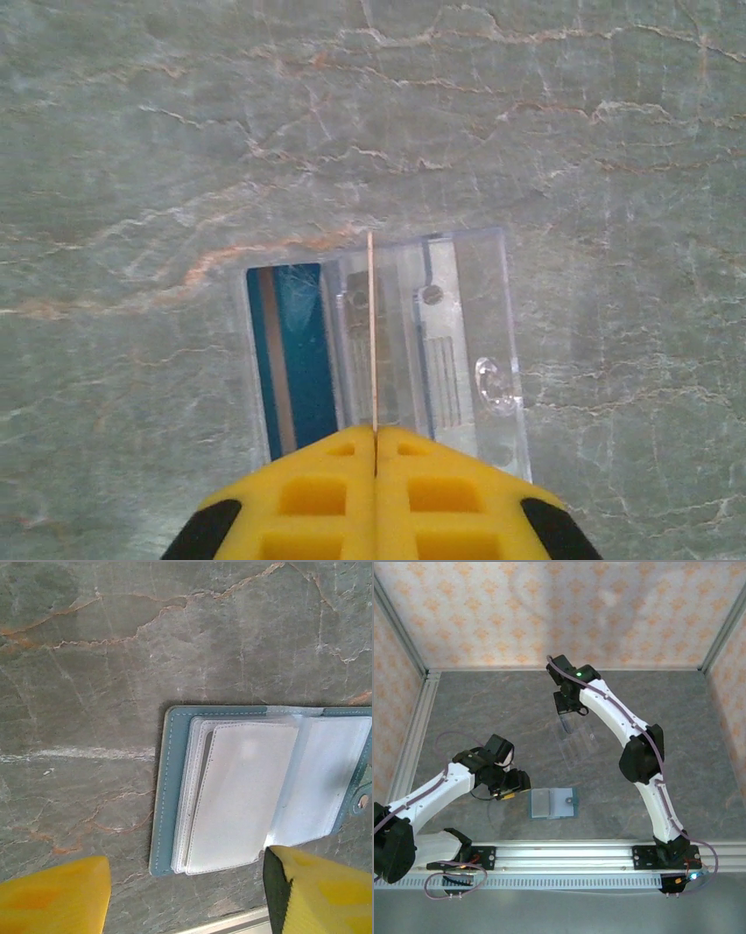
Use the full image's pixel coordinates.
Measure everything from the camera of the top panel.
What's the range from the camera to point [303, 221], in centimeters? 22.3
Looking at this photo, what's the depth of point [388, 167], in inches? 8.8
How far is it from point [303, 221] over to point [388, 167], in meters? 0.049
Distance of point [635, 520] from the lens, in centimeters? 23.5
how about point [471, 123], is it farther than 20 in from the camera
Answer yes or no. no
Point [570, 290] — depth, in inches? 9.1
